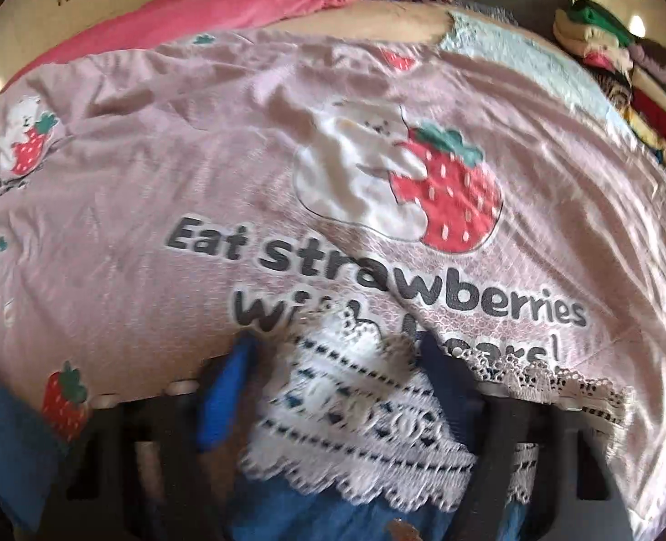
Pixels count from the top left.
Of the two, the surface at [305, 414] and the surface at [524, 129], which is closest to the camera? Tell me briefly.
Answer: Should be the surface at [305, 414].
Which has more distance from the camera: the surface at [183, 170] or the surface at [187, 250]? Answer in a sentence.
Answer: The surface at [183, 170] sits farther back.
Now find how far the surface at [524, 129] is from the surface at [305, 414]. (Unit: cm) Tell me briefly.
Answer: Looks like 30.1 cm.
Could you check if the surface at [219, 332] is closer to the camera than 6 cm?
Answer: nope
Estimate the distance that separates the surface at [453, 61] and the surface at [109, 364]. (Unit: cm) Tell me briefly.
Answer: Around 50.2 cm.
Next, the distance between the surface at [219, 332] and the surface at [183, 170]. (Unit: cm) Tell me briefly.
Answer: Around 12.4 cm.
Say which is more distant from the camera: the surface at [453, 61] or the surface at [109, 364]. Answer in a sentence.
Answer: That would be the surface at [453, 61].
